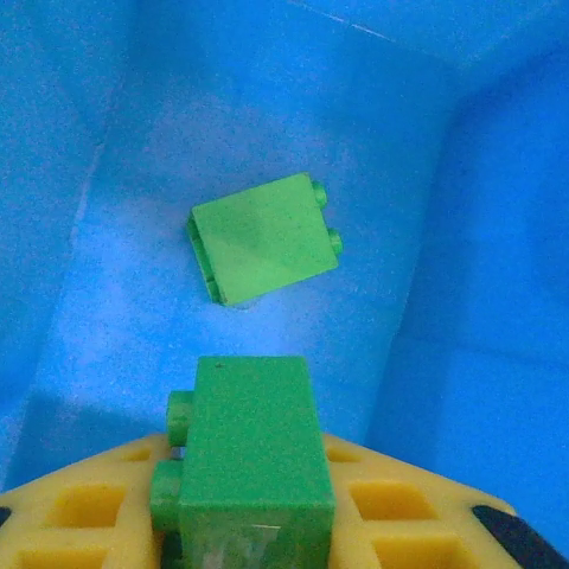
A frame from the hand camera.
Prompt: Point to a green lego. If something is missing from the image, reply "none".
Response: x=250, y=456

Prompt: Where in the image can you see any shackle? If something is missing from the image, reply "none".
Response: none

